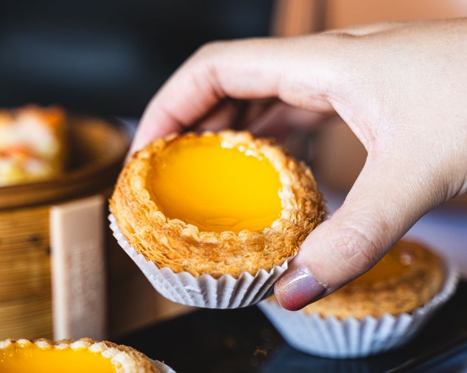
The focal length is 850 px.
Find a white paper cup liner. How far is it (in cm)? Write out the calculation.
Location: (353, 327)
Edges: (283, 337), (453, 292)
Size in pixels = √((453 - 283)² + (337 - 292)²) = 176 px
Physical size ≈ 6.3 cm
Depth = focal length × physical size / size in pixels = 850 × 6.3 / 176 = 30.4 cm
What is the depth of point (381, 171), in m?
0.232
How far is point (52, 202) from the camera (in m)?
0.315
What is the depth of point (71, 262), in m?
0.310
